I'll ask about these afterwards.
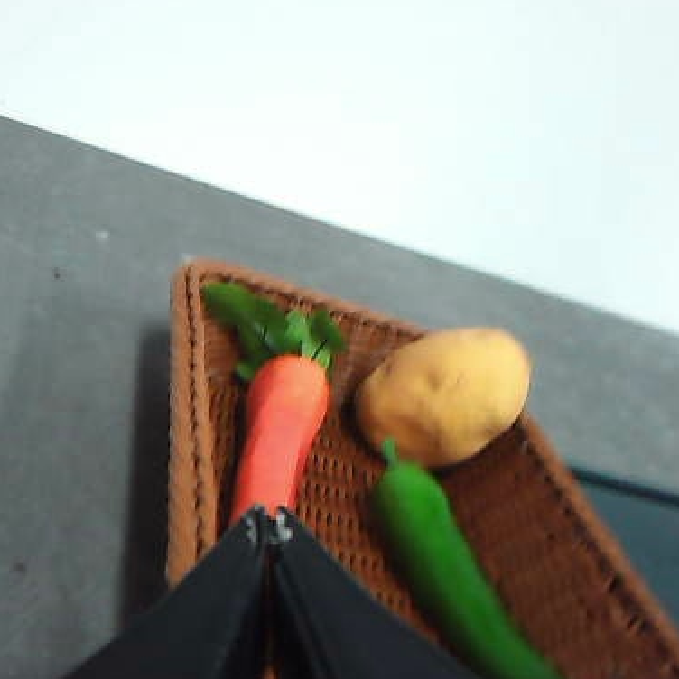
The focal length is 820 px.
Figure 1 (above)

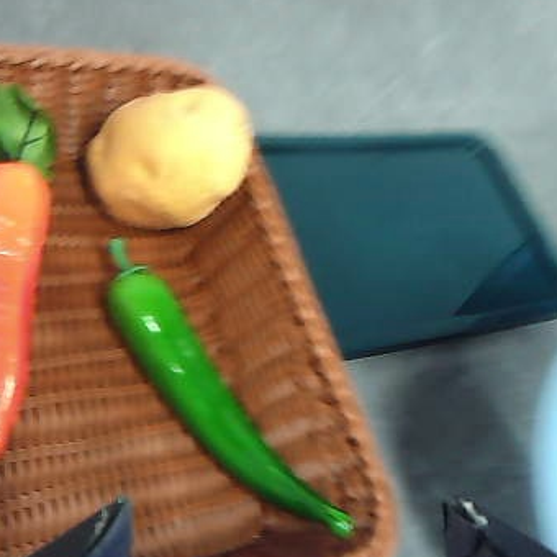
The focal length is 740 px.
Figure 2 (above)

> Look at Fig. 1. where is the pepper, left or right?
right
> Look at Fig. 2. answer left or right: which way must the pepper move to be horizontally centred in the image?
right
